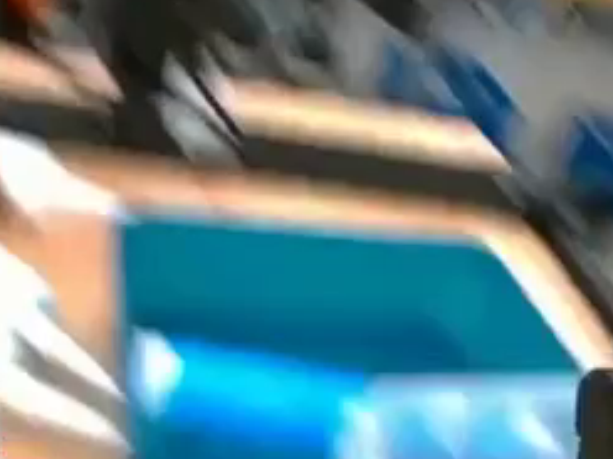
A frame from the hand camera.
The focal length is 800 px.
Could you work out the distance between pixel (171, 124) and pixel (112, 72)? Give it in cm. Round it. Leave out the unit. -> 6
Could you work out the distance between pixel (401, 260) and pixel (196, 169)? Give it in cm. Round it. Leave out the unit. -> 20
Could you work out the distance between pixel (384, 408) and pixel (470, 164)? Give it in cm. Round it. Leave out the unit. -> 54
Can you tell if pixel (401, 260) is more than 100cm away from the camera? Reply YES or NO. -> NO
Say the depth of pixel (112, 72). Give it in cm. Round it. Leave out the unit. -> 62
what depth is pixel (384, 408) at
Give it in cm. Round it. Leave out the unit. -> 25
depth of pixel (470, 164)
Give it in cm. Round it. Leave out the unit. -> 76
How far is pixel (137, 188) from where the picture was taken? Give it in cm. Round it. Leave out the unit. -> 59
